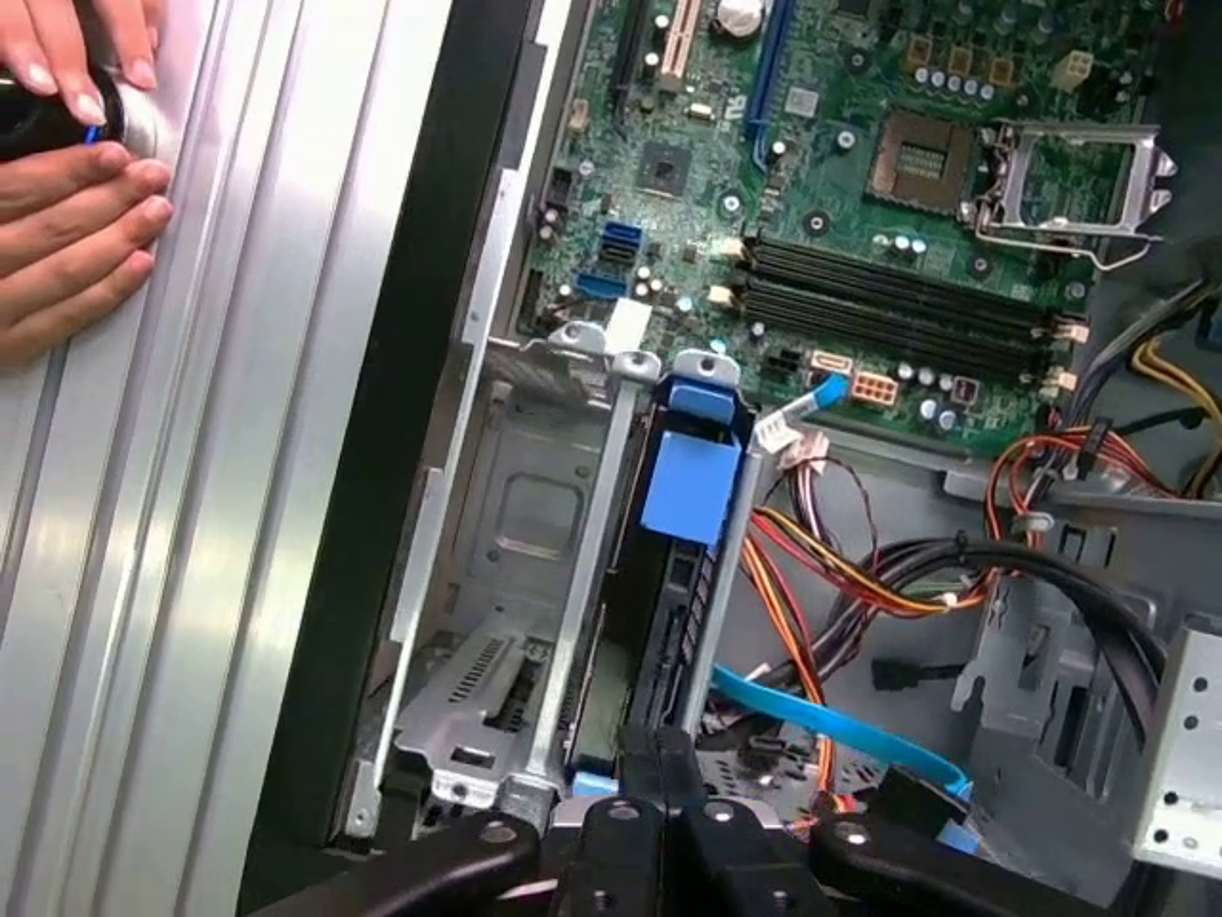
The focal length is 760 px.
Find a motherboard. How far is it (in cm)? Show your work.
Location: (783, 172)
Edges: (567, 104), (1113, 241)
Size in pixels = sqrt((1113 - 567)^2 + (241 - 104)^2) = 563 px
Actual size ≈ 24.5 cm
Depth = focal length * actual size / size in pixels = 760 * 24.5 / 563 = 33.1 cm
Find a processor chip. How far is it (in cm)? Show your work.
Location: (923, 161)
Edges: (911, 207), (933, 118)
Size in pixels = sqrt((933 - 911)^2 + (207 - 118)^2) = 92 px
Actual size ≈ 4.1 cm
Depth = focal length * actual size / size in pixels = 760 * 4.1 / 92 = 33.9 cm
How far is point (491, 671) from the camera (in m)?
0.29
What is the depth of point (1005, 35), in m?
0.33
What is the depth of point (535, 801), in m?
0.20
